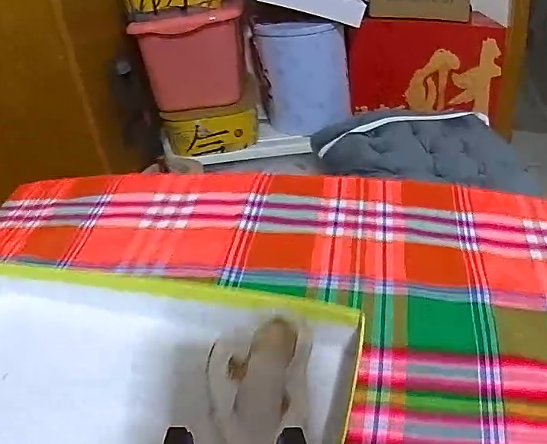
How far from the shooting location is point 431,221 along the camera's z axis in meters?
0.346

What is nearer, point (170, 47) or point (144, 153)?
point (170, 47)

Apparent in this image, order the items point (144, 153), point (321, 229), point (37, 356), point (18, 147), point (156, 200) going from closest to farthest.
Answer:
point (37, 356)
point (321, 229)
point (156, 200)
point (18, 147)
point (144, 153)

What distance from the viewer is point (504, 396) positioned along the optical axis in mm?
224

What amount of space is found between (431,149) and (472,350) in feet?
2.104

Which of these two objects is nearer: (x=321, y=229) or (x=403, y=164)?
(x=321, y=229)

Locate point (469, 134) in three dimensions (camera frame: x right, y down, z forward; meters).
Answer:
(0.386, -0.188, 0.870)

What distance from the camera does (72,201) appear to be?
1.355 feet

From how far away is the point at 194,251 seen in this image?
33.8 centimetres

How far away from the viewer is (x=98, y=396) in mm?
241

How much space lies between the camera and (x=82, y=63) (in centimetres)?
67.7

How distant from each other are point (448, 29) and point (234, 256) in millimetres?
915

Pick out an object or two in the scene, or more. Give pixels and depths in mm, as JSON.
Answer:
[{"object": "plaid-covered table", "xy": [502, 348], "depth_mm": 249}, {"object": "beige scrunchie", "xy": [257, 378], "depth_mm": 206}, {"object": "grey cushion", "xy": [418, 149], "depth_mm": 832}]

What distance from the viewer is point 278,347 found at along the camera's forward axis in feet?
0.724

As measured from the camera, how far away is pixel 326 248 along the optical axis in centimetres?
32.8

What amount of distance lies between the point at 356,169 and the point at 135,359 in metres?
0.624

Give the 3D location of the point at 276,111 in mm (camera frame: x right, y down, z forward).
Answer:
(10, -249, 1034)

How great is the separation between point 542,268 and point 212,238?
243mm
